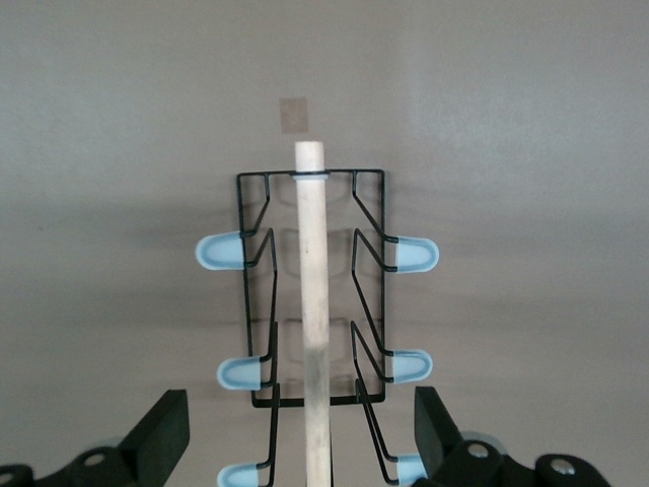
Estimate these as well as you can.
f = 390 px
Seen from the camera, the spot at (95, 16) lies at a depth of 322 mm.
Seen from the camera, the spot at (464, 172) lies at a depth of 357 mm.
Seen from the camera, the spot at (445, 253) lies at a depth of 371 mm.
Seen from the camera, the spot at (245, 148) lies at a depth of 346 mm.
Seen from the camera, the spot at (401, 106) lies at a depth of 344 mm.
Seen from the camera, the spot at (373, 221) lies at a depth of 357 mm.
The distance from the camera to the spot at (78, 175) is 346 mm.
